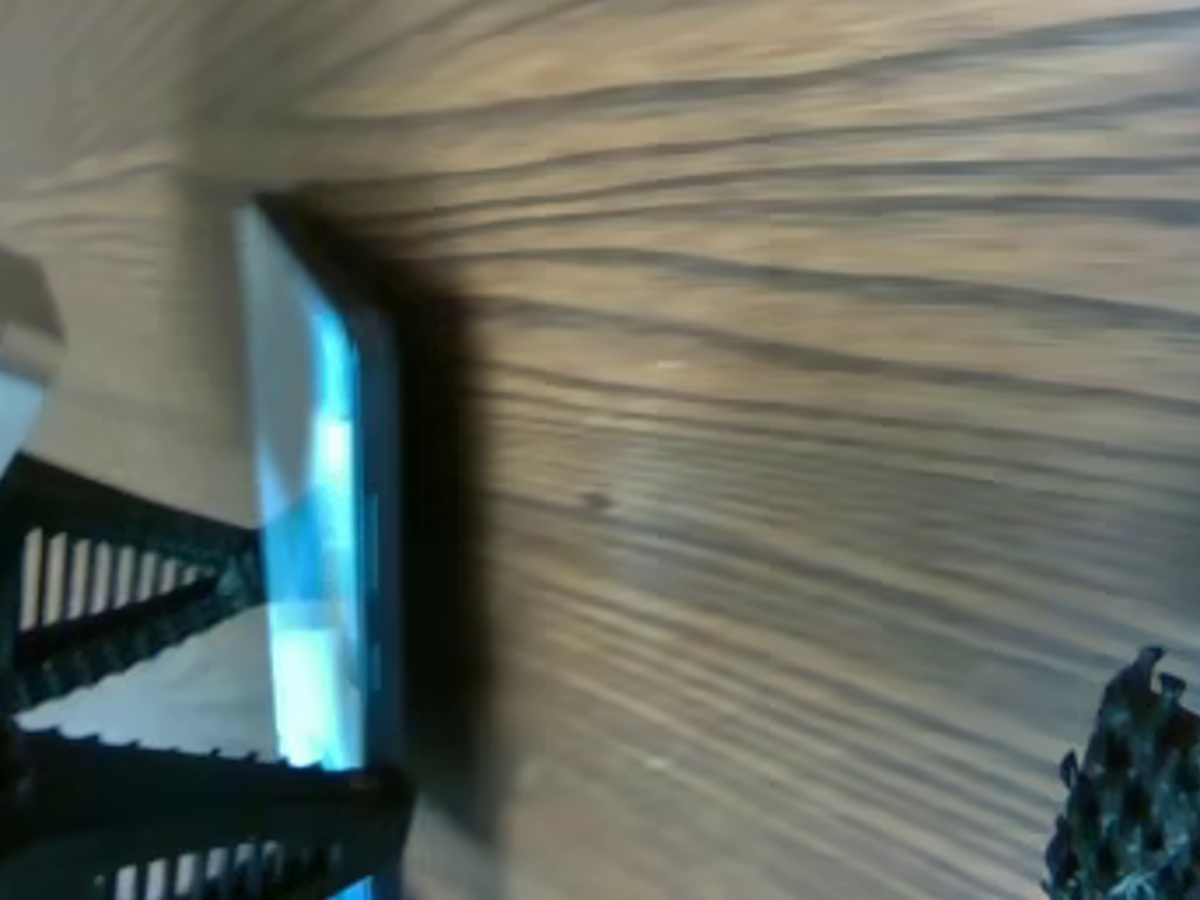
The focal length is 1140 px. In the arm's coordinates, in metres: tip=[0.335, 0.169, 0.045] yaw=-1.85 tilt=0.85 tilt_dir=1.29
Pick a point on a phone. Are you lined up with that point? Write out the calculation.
Phone: at (316, 323)
Where the gripper would land, going straight down: (912, 496)
Error right in the image ≈ -0.112 m
Error up in the image ≈ -0.013 m (measured parallel to the ground, though from here the point appears above the landing spot)
Image right, in the arm's axes = (cos(yaw), sin(yaw)) = (cos(-1.85), sin(-1.85)) = (-0.276, -0.961)
Image up, in the arm's axes = (-sin(yaw), cos(yaw)) = (0.961, -0.276)
Move = error right × image right + error up × image up = -0.112 × (-0.276, -0.961) + (-0.013) × (0.961, -0.276) = (0.018, 0.111) m
Goal = tip + move = (0.335, 0.169) + (0.018, 0.111) = (0.353, 0.280) m
Length of the move = √(0.018² + 0.111²) = 0.112 m
Lined up (within 0.02 m)? 0.112 ≥ 0.02, so no
